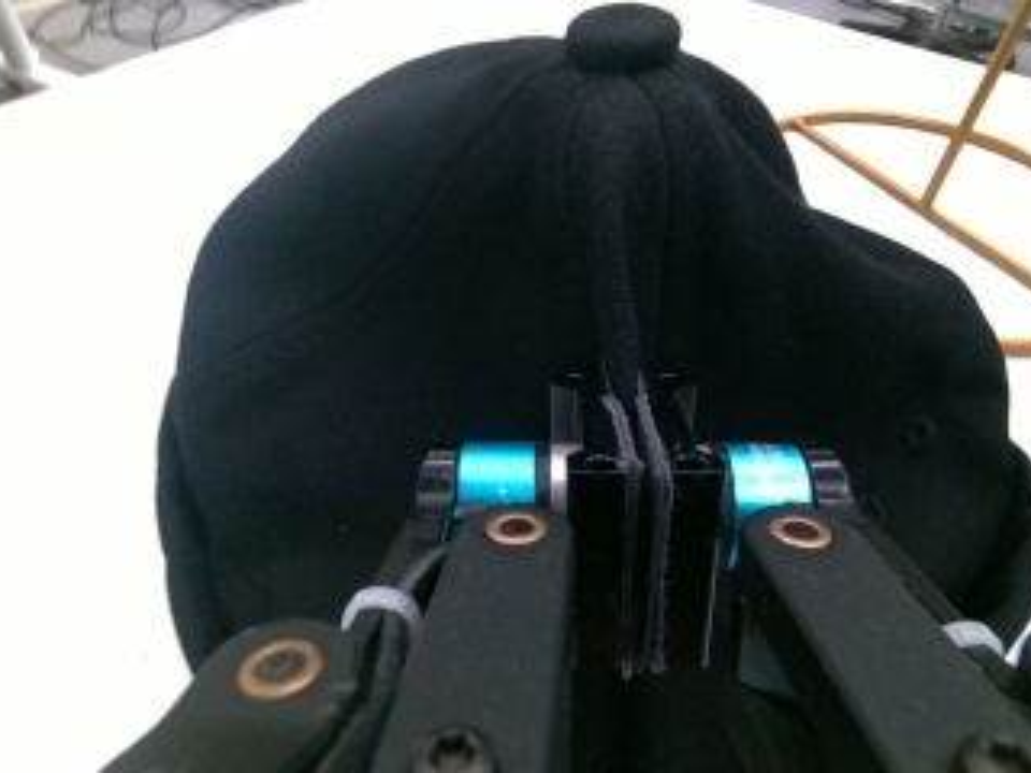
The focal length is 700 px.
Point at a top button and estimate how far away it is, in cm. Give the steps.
Position in the image: (620, 37)
Endpoints: (568, 38), (678, 38)
Size in pixels = 678 - 568 = 110 px
True size ≈ 1.5 cm
Depth = focal length · true size / size in pixels = 700 · 1.5 / 110 = 9.5 cm
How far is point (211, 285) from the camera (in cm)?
11.4
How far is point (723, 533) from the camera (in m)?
0.08
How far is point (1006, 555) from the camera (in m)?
0.12
